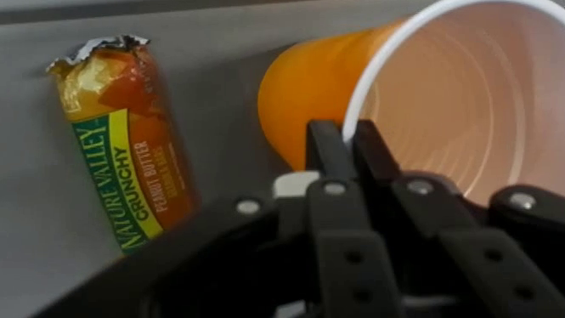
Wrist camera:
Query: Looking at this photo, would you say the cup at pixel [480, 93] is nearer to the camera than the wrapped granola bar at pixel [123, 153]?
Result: Yes.
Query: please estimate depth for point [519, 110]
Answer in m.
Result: 0.213 meters.
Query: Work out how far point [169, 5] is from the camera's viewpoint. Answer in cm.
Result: 25.9 centimeters.
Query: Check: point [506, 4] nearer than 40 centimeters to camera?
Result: Yes.
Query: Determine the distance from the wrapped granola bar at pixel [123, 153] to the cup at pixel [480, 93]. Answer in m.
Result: 0.141 meters.
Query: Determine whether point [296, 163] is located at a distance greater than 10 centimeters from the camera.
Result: Yes.
